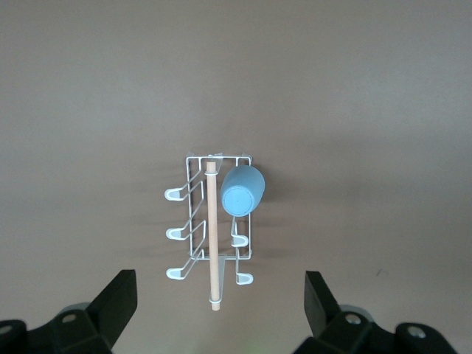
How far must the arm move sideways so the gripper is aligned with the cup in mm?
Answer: Right by 15 millimetres.
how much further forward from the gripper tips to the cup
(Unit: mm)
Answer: 287 millimetres.
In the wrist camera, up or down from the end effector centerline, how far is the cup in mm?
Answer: Up by 22 millimetres.
